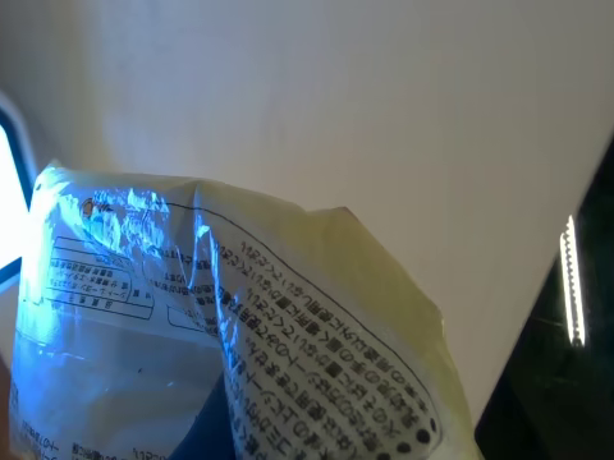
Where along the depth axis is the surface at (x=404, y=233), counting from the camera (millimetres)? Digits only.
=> 251
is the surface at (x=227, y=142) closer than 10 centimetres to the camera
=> No.
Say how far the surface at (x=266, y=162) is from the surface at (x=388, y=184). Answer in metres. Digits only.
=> 0.068
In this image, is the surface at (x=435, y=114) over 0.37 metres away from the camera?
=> No.
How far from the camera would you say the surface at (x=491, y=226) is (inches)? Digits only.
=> 9.9
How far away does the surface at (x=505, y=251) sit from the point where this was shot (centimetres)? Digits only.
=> 26.2
